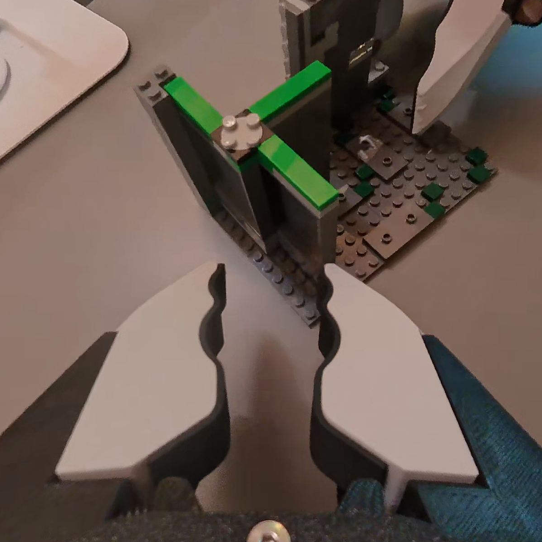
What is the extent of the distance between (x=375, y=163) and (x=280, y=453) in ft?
0.500

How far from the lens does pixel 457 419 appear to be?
69 mm

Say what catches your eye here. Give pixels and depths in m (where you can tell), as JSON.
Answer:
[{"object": "round light grey plate", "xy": [240, 133], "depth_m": 0.128}, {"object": "lego build", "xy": [311, 159]}, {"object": "grey studded baseplate", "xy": [419, 187], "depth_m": 0.192}, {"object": "taller grey wall", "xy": [334, 13], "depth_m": 0.162}]

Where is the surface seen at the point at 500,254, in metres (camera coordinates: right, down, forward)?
(0.111, -0.006, 0.175)

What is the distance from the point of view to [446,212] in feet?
0.618

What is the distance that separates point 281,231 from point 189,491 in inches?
4.93

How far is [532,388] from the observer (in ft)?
0.488

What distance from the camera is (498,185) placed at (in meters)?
0.191

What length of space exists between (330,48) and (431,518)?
183 millimetres

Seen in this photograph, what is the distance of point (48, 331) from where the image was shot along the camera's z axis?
0.618 feet

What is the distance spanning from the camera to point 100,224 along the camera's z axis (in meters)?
0.213

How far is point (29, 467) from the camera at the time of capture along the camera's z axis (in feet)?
0.195

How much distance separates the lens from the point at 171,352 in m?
0.085

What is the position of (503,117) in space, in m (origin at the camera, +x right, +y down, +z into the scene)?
(0.130, -0.084, 0.209)
